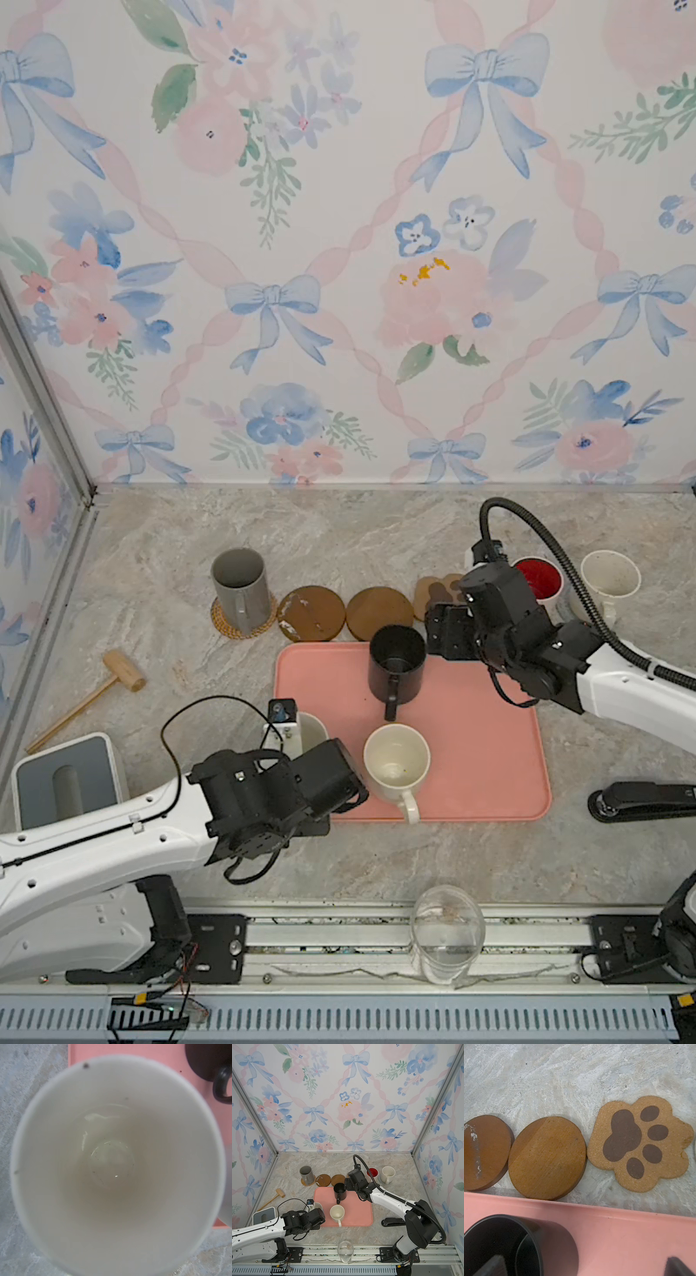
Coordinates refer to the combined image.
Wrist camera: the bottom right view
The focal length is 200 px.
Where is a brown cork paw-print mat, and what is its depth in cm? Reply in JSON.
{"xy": [642, 1142], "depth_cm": 24.3}
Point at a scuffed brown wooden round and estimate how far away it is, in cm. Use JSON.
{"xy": [480, 1153], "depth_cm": 28.8}
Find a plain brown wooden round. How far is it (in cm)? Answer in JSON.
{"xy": [546, 1157], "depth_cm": 26.1}
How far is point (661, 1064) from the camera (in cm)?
27.9
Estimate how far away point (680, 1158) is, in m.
0.227
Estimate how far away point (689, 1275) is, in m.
0.080
